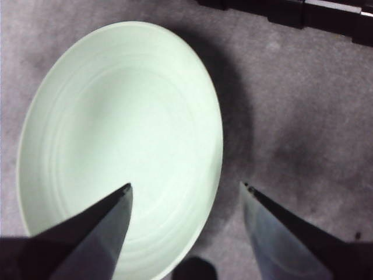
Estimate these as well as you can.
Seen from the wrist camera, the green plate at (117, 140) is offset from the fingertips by 6.3 centimetres left.
